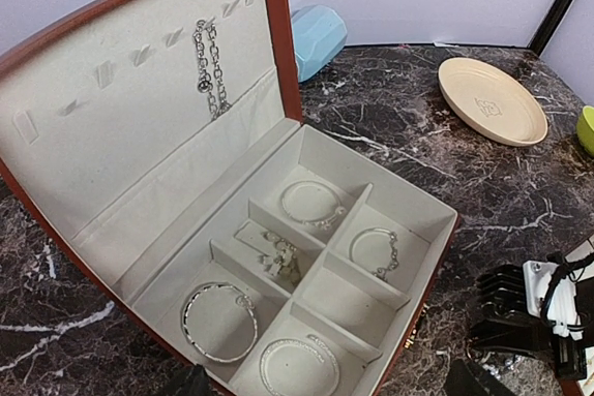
In the camera's view, which direction should the gripper travel to get farther from the box lid, right or left?

Right

Starting at the middle of the photo, does the path to the box lid head away from or towards the right border?

Away from

